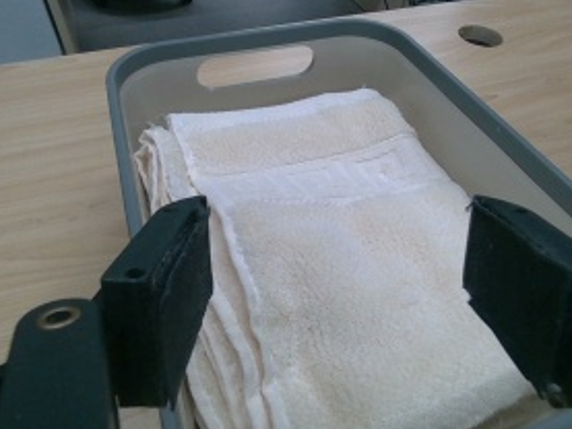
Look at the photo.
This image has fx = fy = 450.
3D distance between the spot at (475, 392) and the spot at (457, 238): 0.077 metres
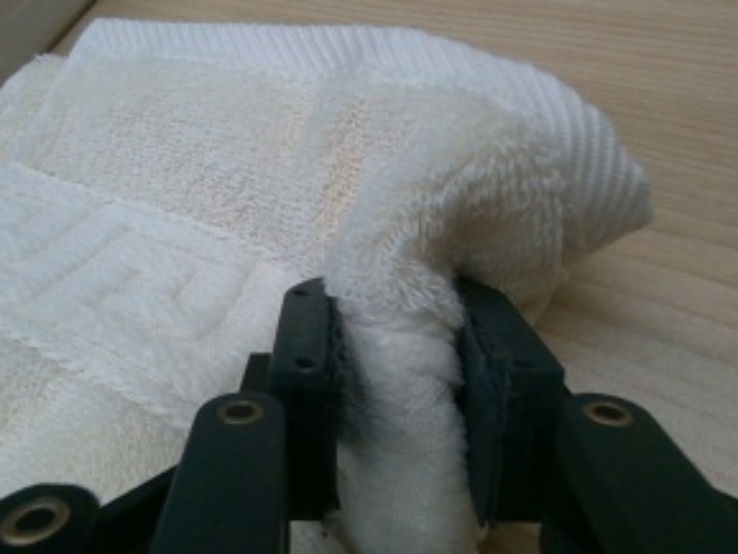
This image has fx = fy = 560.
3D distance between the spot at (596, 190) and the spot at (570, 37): 0.094 metres
